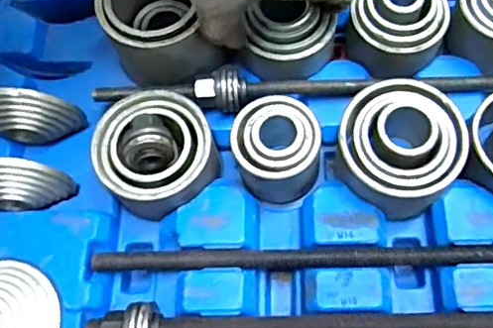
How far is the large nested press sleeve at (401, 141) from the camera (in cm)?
40.3
